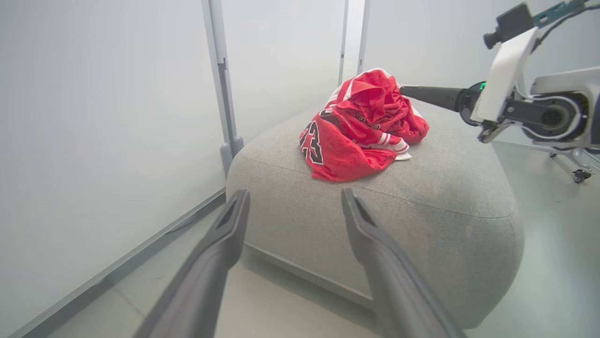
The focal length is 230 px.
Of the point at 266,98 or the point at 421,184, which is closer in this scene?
the point at 421,184

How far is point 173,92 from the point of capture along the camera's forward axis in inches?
23.71

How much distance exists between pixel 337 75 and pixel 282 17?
2.427 feet

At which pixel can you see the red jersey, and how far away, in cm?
(337, 162), 38.1 cm

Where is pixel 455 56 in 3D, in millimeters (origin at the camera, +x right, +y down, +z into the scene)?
(831, -662, 1199)

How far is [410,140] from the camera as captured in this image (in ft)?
1.439

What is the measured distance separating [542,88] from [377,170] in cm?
21.8

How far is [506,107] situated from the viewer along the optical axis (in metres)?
0.213

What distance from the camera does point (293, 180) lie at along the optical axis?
43.4 centimetres

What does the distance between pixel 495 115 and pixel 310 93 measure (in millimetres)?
1170

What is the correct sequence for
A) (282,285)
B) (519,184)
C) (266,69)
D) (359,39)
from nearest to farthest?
(282,285), (266,69), (519,184), (359,39)

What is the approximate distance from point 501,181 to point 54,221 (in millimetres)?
842

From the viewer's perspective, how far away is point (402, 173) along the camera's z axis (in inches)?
15.18

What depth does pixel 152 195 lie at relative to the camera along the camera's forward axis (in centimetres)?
61.9

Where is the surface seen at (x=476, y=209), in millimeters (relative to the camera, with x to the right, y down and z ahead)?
(258, 45, 330)

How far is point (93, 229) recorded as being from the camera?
0.505 m

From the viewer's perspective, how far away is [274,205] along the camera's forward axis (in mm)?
460

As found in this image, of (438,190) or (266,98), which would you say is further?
(266,98)
